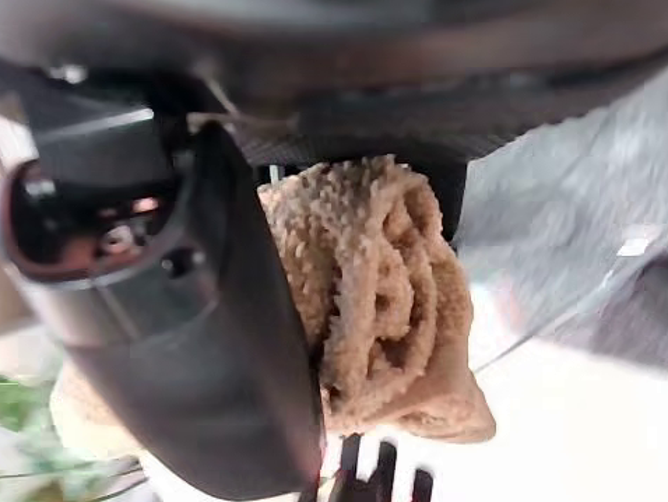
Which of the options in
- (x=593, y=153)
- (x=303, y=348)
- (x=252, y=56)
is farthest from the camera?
(x=593, y=153)

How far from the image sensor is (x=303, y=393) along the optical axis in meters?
0.087

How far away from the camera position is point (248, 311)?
0.068 metres

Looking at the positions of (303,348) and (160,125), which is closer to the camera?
(160,125)

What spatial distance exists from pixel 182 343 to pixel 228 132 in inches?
1.30

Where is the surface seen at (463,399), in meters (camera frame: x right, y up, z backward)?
(0.032, -0.036, -0.102)

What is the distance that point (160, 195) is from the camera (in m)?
0.061

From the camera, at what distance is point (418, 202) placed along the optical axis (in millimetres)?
92

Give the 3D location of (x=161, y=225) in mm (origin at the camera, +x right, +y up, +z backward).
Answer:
(-25, 4, -60)

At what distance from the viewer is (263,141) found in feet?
0.262

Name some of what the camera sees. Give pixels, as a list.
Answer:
- cloth (387, 297)

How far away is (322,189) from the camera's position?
93mm

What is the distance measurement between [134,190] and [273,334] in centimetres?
3.2

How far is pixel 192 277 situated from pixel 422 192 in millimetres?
52

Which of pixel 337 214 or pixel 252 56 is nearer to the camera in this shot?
pixel 252 56

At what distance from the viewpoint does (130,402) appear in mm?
67

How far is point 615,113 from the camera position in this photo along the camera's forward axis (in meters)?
0.455

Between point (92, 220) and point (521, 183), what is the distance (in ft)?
1.763
